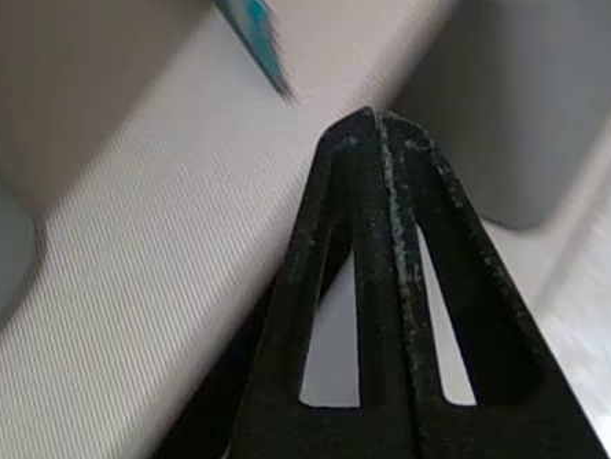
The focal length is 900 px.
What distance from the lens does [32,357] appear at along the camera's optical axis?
29.9 cm

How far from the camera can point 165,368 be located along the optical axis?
0.950ft

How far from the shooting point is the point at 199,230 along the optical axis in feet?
1.017

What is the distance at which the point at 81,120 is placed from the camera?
1.112ft

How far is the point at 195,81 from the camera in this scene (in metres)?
0.338

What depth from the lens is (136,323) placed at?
0.298 metres

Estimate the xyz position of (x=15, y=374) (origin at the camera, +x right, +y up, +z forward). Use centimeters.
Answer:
(-9.6, -4.7, 29.7)

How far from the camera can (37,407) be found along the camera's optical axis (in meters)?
0.290

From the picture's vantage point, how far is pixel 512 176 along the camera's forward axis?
0.586 meters

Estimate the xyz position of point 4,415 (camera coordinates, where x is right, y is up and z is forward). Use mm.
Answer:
(-97, -60, 291)

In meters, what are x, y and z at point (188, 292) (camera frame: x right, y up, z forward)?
(-0.039, -0.020, 0.300)

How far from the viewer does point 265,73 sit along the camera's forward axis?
0.328 meters
